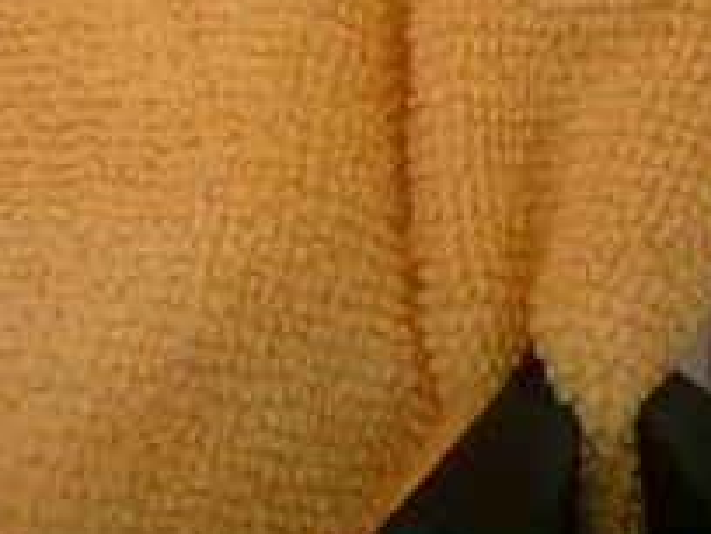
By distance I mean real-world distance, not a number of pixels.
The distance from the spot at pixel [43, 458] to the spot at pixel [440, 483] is 0.042 meters.
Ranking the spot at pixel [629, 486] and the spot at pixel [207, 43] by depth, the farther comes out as the spot at pixel [207, 43].
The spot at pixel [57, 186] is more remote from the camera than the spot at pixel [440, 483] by 0.035 meters.
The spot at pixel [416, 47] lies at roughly 0.106 meters from the camera.
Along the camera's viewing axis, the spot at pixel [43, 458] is 0.104 meters out.
